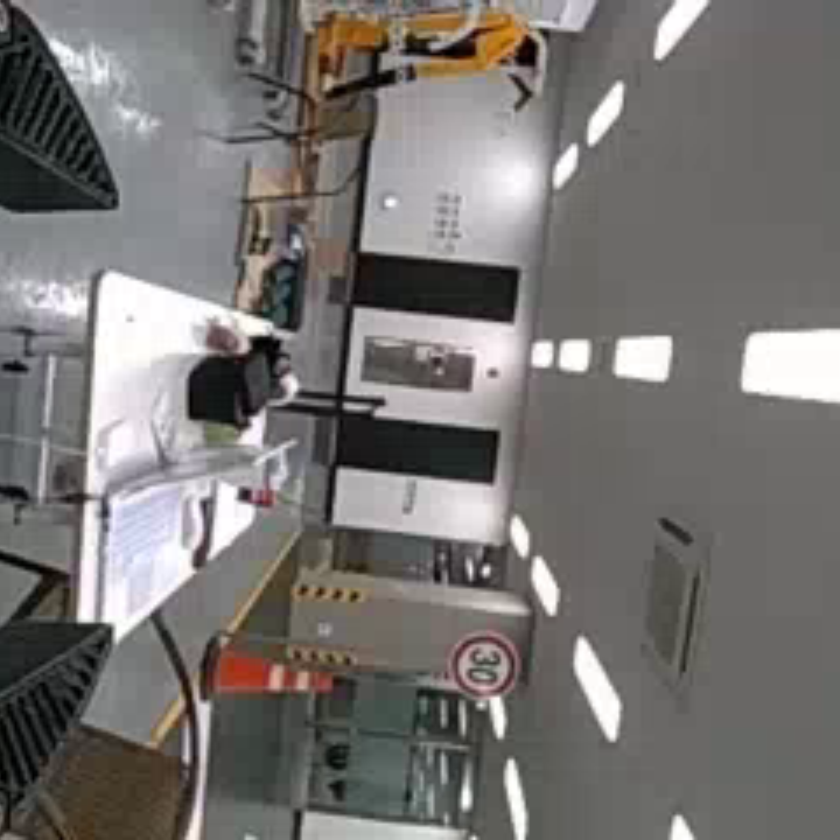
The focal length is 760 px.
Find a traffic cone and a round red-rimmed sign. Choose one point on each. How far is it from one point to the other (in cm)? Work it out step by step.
Traffic cone: pixel (246, 673), depth ≈ 477.3 cm
Round red-rimmed sign: pixel (484, 656), depth ≈ 510.8 cm
Gap across the image ≈ 154.2 cm
Depth gap = 510.8 − 477.3 = 33.5 cm
Total distance = √(gap across the image² + depth gap²) = √(154.2² + 33.5²) = 157.8 cm
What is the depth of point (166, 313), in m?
1.358
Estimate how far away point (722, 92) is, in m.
4.202
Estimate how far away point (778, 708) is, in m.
2.957
